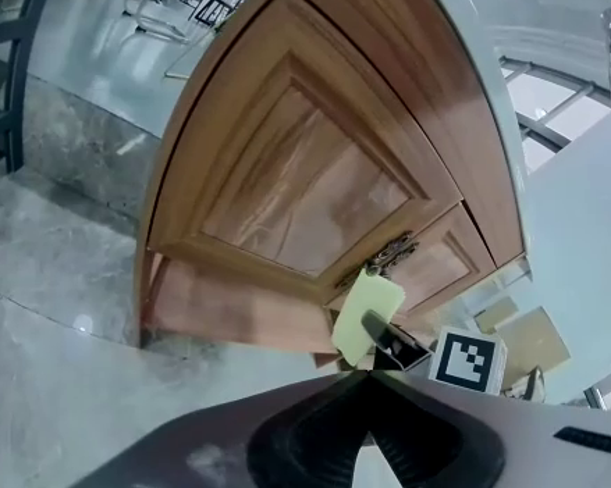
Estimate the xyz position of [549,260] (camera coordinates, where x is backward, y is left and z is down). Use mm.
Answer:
(-1257, -2490, 93)

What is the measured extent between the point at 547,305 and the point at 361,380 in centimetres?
257.4

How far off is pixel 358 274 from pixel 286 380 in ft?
1.704

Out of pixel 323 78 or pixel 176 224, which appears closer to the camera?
pixel 323 78

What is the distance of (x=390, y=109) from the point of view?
0.154 m

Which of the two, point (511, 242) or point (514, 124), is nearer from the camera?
point (514, 124)

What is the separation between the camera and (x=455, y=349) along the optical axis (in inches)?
6.03

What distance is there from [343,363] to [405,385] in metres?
0.792

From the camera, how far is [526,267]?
1150 millimetres

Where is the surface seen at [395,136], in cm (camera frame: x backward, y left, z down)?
(-17.0, -7.7, -10.0)

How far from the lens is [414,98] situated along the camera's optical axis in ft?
0.472

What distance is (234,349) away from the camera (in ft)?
1.883

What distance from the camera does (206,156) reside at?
181 mm

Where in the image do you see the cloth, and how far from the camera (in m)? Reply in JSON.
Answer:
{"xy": [361, 295], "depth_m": 0.298}

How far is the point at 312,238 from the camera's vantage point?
0.263m

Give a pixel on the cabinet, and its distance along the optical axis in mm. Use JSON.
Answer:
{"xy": [316, 178], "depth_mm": 208}

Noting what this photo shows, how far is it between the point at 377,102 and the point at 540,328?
250.9 cm

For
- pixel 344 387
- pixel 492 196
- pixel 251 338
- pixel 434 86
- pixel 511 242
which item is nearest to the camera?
pixel 344 387

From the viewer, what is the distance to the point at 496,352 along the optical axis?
12.8cm
